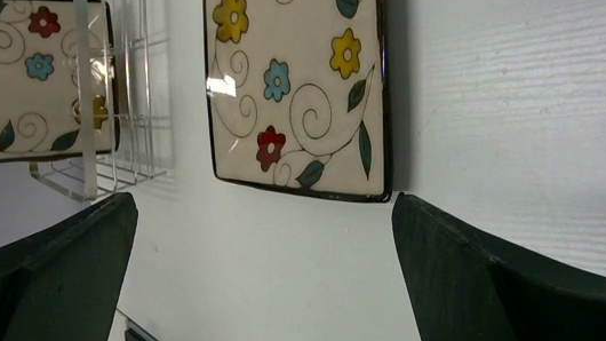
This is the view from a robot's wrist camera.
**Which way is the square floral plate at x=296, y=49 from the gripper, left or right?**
right

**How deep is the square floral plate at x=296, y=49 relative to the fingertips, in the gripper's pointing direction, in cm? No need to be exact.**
20

